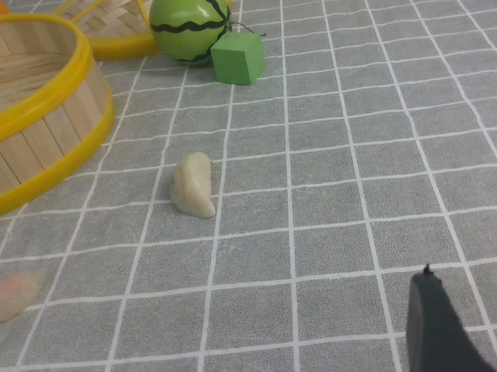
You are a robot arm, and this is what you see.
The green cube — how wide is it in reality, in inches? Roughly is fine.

2 in.

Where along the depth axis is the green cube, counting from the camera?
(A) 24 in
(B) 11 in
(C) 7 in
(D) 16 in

(D) 16 in

